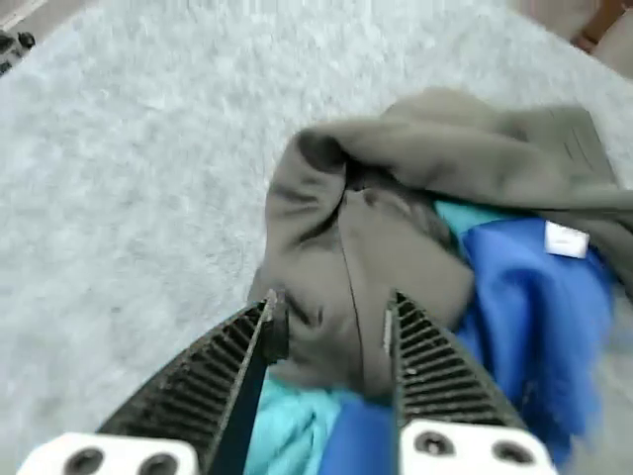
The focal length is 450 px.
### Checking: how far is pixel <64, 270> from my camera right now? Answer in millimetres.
230

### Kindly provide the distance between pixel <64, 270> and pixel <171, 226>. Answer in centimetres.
5.7

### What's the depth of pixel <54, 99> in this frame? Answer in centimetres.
26.4

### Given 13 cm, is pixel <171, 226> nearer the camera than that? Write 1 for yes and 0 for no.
0

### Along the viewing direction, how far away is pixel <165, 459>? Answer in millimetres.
72

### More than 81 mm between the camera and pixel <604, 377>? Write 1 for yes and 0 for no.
1

